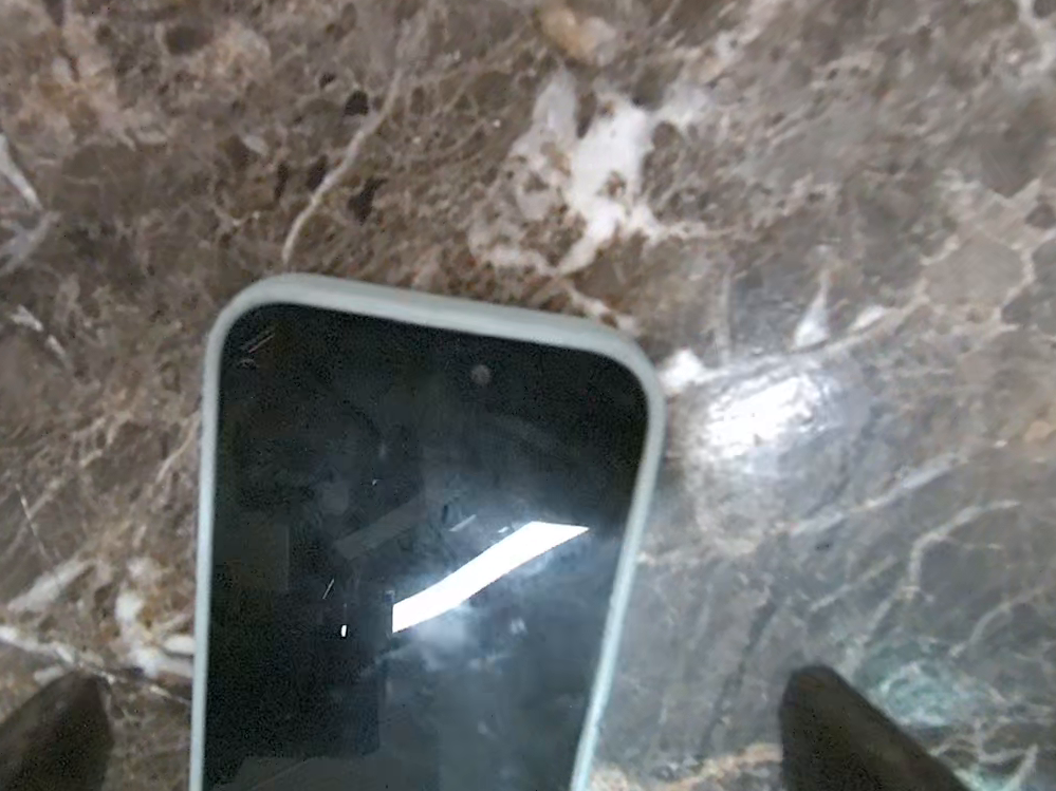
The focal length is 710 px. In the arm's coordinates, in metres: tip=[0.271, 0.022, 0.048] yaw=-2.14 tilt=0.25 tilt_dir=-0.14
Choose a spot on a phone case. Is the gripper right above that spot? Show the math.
Phone case: at (425, 293)
Going straight down, the gripper lands at: (454, 575)
Error right in the image ~ -0.004 m
Error up in the image ~ 0.046 m
Image right, in the arm's axes = (cos(yaw), sin(yaw)) = (cos(-2.14), sin(-2.14)) = (-0.539, -0.842)
Image up, in the arm's axes = (-sin(yaw), cos(yaw)) = (0.842, -0.539)
Move = error right * image right + error up * image up = -0.004 * (-0.539, -0.842) + 0.046 * (0.842, -0.539) = (0.041, -0.021) m
Goal = tip + move = (0.271, 0.022) + (0.041, -0.021) = (0.312, 0.001) m
Length of the move = sqrt(0.041**2 + (-0.021)**2) = 0.046 m
Lined up (within 0.02 m)? 0.046 >= 0.02, so no
